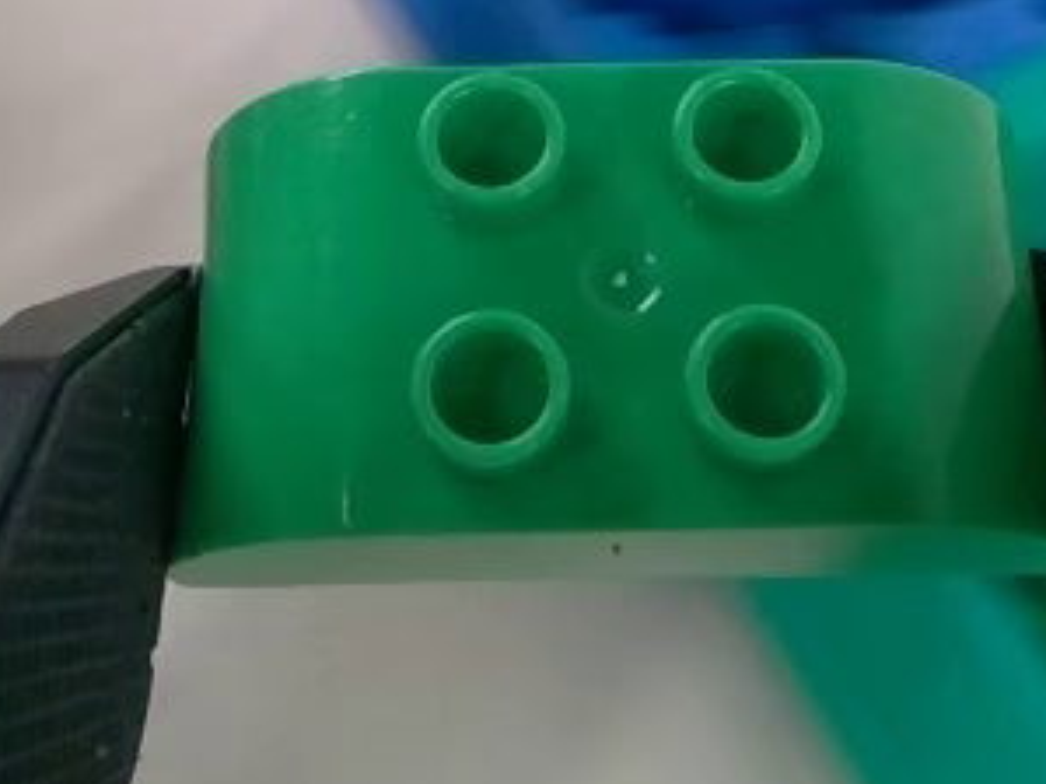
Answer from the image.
> How far should the jaws open to grab the large green block at [620, 316] (cm)? Leave out the unit.
3.3
> How long is it, the large green block at [620, 316] (cm)? Leave out the unit.
5.7
> Camera distance of the large green block at [620, 316] (cm)? Leave out the unit.
8.9
